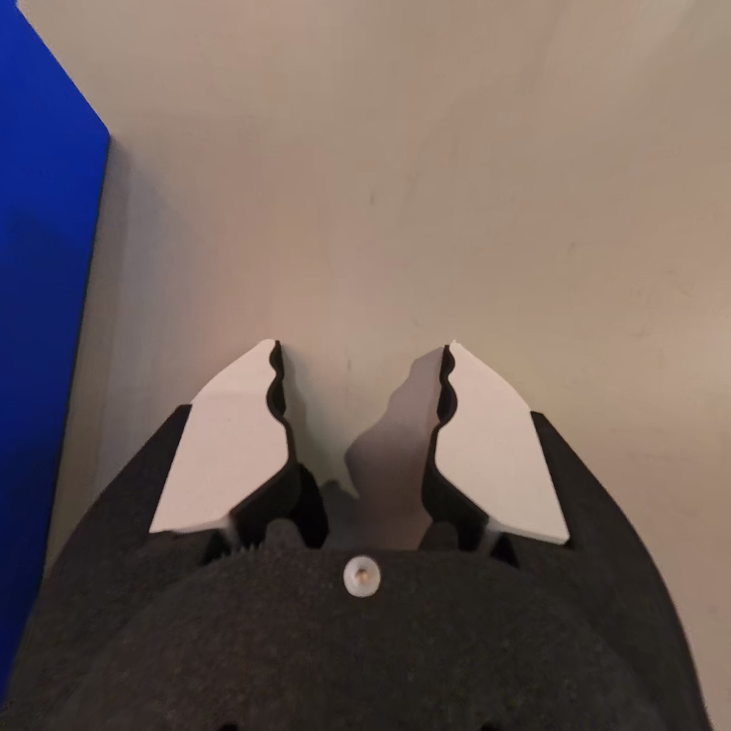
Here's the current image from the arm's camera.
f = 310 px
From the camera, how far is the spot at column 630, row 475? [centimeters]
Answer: about 13.7 cm
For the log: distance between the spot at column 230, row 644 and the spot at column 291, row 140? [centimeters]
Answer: about 20.1 cm
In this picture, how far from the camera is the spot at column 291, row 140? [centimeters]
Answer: about 16.4 cm
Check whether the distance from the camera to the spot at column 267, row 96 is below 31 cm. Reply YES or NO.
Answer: YES
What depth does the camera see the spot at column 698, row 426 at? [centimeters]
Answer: about 14.1 cm
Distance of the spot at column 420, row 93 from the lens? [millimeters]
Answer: about 170 mm
